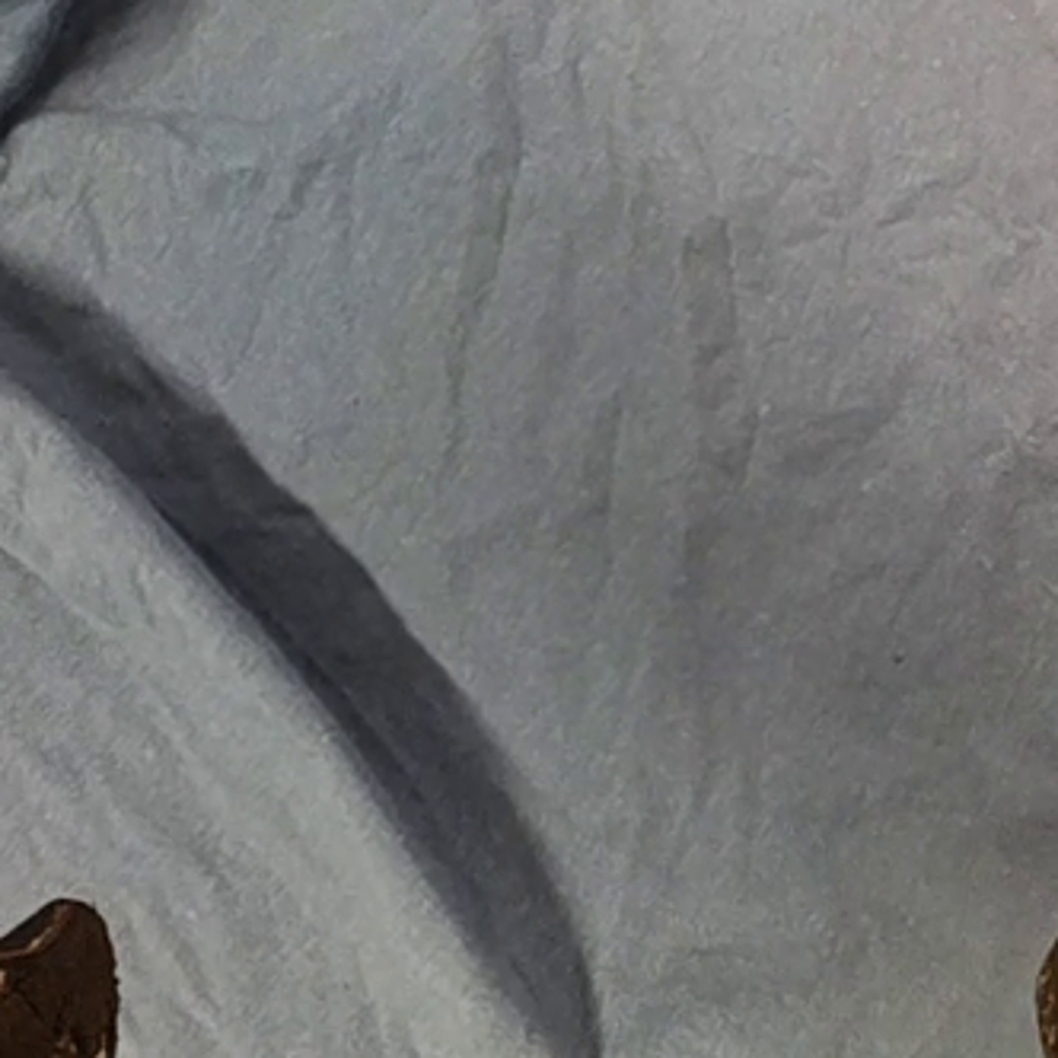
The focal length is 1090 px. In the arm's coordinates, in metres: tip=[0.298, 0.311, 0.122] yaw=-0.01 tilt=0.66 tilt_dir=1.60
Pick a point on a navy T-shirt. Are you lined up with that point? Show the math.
Navy T-shirt: at (702, 364)
Spot straight below the gripper: (600, 826)
Gap right in the picture ≈ 0.021 m
Gap up in the picture ≈ 0.088 m
Picture right, in the arm's axes = (cos(yaw), sin(yaw)) = (cos(-0.01), sin(-0.01)) = (1.000, -0.010)
Picture up, in the arm's axes = (-sin(yaw), cos(yaw)) = (0.010, 1.000)
Move = gap right × picture right + gap up × picture up = 0.021 × (1.000, -0.010) + 0.088 × (0.010, 1.000) = (0.022, 0.088) m
New position = tip + move = (0.298, 0.311) + (0.022, 0.088) = (0.320, 0.399) m
Length of the move = √(0.022² + 0.088²) = 0.091 m
Lined up (within 0.02 m)? 0.091 ≥ 0.02, so no
